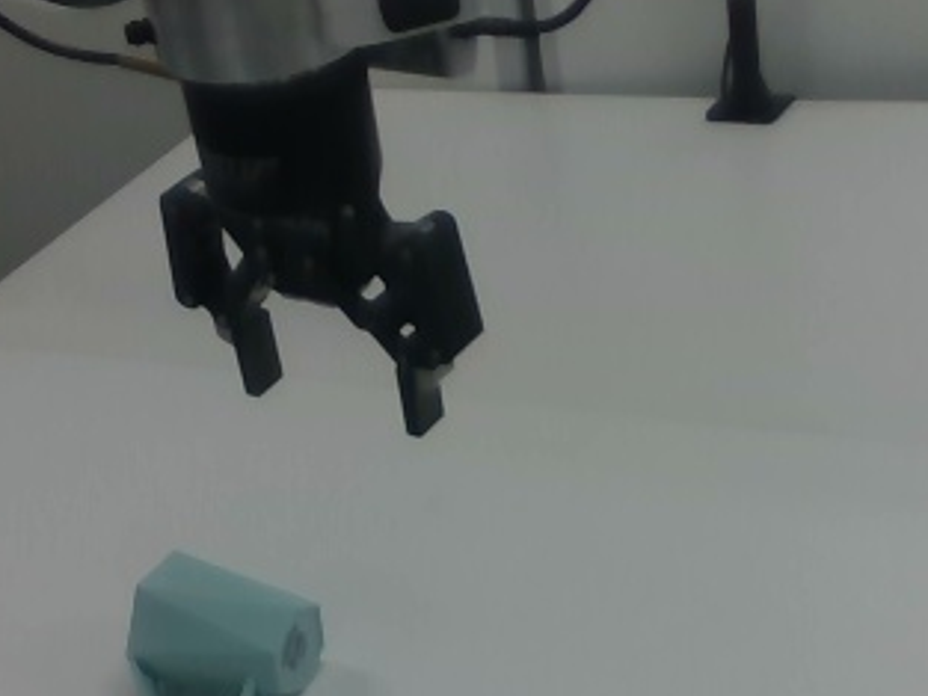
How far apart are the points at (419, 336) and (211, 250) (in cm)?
11.7
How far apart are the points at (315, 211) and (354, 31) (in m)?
0.08
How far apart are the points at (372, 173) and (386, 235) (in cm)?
2.6
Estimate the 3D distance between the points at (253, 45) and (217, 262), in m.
0.16
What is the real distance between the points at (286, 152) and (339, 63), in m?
0.05
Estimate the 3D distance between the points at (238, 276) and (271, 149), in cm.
8.9
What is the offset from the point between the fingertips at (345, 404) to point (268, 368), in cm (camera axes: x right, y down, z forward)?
-3.7, -1.7, 1.7
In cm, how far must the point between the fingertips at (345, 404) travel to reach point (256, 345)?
4.9
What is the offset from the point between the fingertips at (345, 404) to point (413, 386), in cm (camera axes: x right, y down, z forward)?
3.2, -0.5, -4.4
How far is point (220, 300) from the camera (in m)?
0.80
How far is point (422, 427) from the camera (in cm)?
78.1
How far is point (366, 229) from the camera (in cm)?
73.0
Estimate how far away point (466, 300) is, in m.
0.74
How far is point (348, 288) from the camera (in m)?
0.74
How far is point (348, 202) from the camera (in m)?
0.72
